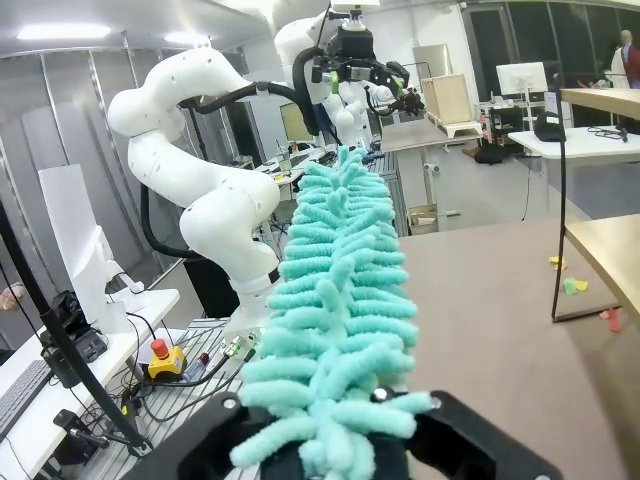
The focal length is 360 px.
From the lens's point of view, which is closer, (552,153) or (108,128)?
(552,153)

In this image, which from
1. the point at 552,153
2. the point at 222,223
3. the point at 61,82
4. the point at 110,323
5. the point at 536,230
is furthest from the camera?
the point at 61,82

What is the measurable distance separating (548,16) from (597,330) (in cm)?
659.1

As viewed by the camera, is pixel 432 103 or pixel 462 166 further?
pixel 462 166

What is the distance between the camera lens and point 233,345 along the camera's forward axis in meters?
0.762

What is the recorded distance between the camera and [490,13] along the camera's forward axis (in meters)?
4.318

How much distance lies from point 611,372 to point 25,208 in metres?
3.193

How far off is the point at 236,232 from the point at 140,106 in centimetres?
33.9

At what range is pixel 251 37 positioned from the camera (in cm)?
464.2

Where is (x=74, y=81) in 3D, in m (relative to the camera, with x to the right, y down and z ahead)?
(-2.254, -1.540, 2.491)

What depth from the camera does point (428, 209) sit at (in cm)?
293.0

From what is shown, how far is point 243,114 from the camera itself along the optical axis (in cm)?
452.3

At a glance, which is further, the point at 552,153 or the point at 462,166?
the point at 462,166

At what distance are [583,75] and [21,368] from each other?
774.1 centimetres

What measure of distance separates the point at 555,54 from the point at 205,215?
6.677m

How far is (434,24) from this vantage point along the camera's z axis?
172.30 inches

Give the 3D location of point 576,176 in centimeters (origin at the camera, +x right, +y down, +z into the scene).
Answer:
(280.2, -79.6, 317.5)

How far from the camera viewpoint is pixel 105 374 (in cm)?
68.0

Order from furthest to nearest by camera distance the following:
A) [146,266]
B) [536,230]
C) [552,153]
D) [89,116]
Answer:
1. [146,266]
2. [89,116]
3. [552,153]
4. [536,230]

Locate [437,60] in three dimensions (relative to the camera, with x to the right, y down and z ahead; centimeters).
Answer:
(174.0, -280.1, 464.0)

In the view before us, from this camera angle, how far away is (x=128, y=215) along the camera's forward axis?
10.755 feet

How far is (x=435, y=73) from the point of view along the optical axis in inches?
186.41

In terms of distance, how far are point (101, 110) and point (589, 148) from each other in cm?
380.9
